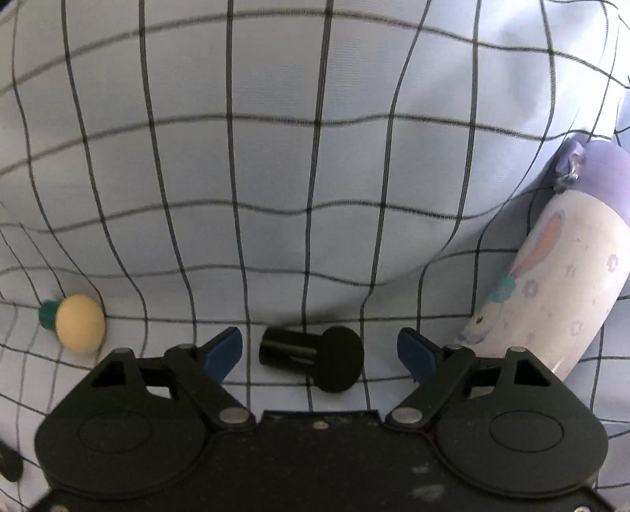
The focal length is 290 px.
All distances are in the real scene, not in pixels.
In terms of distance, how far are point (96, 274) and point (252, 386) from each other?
0.102 m

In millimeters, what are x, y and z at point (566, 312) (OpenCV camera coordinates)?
(94, 21, 83)

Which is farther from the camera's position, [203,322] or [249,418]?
[203,322]

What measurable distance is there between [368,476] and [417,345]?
0.220ft

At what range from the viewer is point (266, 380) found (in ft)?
0.494

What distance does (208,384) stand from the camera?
0.066 m

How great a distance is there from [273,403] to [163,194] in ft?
0.388

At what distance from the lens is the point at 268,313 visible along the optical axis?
14.1 centimetres

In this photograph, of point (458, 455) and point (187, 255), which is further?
point (187, 255)

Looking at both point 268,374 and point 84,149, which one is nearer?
point 84,149

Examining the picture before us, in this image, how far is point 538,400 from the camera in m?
0.050

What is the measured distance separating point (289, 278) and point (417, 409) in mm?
87

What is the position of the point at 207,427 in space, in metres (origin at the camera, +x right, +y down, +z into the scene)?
(-0.025, 0.037, 0.053)

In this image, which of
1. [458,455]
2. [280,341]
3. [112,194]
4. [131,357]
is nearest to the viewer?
[458,455]

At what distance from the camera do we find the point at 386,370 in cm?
15.4

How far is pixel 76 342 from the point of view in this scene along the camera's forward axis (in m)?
0.119

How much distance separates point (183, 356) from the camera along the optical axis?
7.9 cm

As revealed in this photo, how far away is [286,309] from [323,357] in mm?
31

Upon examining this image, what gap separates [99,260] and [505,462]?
0.157 m

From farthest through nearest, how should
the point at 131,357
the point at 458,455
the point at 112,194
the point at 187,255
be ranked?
1. the point at 187,255
2. the point at 112,194
3. the point at 131,357
4. the point at 458,455

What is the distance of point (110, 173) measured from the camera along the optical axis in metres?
0.089

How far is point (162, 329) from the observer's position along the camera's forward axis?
0.144m

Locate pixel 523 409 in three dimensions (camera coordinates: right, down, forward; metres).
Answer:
(0.046, 0.034, 0.049)
